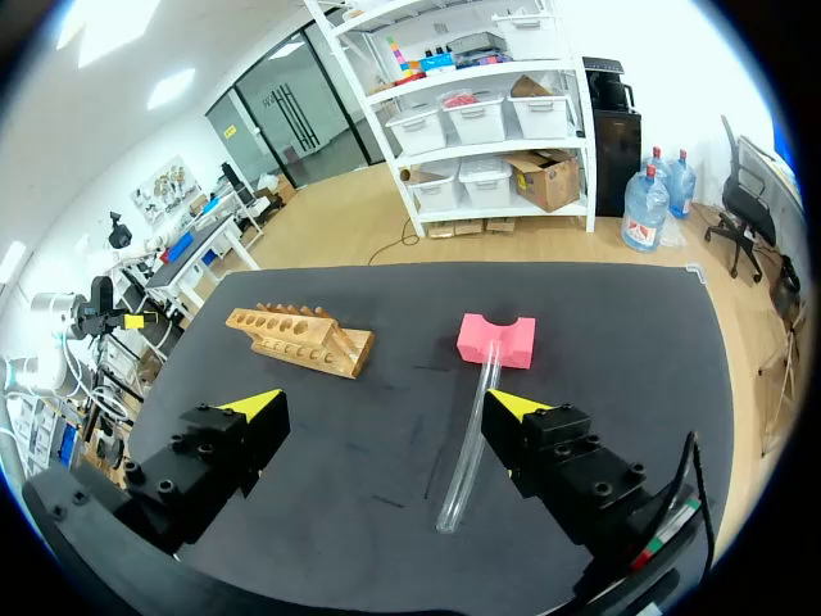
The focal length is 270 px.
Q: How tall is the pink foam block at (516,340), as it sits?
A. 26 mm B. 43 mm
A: B
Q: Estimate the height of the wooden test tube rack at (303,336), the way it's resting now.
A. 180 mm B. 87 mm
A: B
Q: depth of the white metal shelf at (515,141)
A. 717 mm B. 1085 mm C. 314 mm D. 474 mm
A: B
